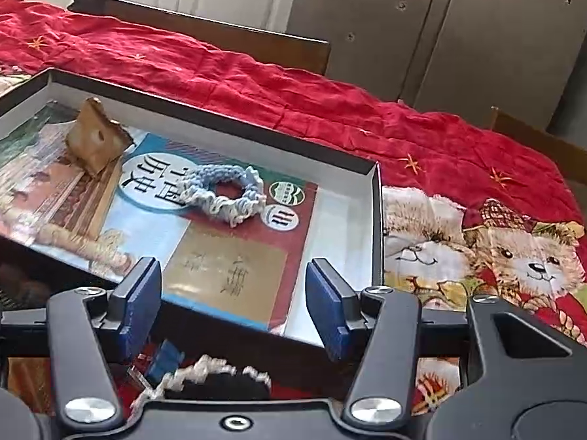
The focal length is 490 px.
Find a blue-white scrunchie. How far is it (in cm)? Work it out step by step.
Pixel: (196, 184)
Edges: (178, 196), (265, 196)
Apparent size = 265 − 178 = 87 px
Real size ≈ 6.4 cm
Depth = focal length × real size / apparent size = 490 × 6.4 / 87 = 36.0 cm
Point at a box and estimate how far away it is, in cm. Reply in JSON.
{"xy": [10, 194], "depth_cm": 33.1}
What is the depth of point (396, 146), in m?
0.517
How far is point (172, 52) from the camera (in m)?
0.614
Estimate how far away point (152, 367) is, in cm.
23.4
